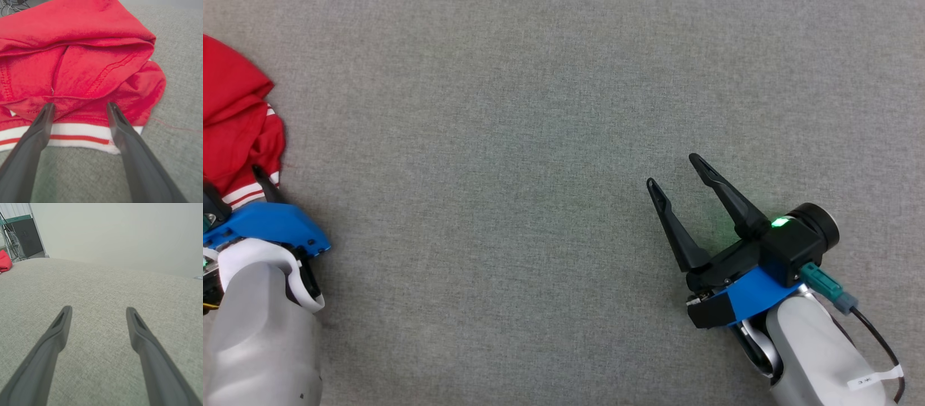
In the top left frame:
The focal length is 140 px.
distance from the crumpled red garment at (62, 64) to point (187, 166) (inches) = 4.6
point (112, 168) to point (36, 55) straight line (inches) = 4.5
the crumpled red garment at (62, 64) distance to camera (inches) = 4.8
